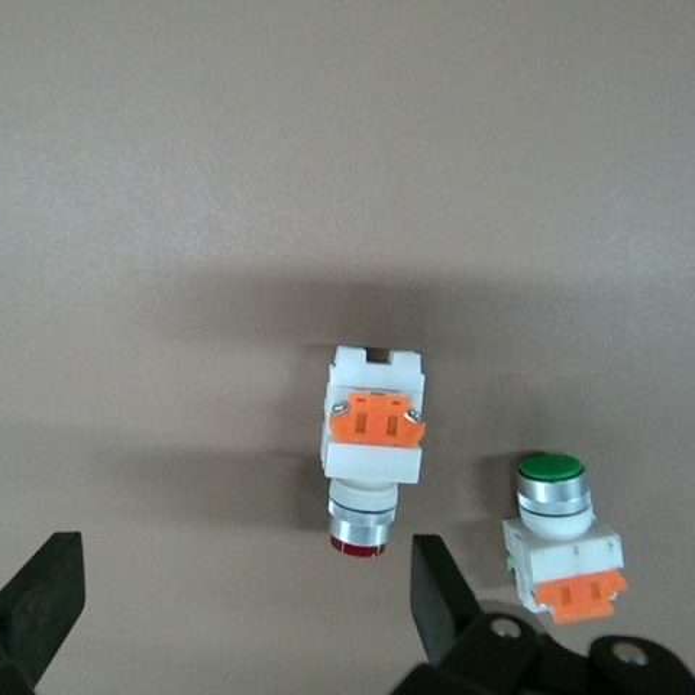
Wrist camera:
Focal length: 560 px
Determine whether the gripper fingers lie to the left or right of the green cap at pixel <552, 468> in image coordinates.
left
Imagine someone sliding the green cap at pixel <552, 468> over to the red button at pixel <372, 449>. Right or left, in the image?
left
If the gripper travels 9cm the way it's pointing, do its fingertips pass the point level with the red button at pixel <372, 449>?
yes
